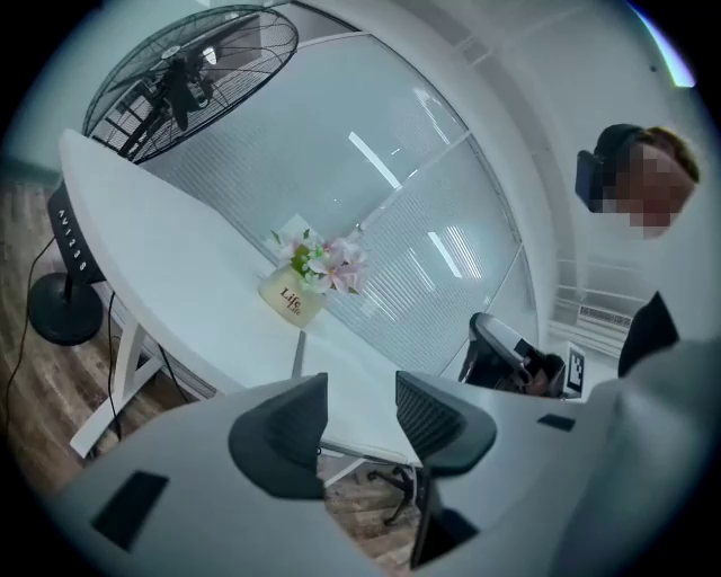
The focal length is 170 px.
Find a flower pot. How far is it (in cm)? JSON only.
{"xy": [282, 289], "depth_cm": 27.1}
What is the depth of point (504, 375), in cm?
17.0
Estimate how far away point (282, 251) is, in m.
0.245
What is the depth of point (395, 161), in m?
0.733
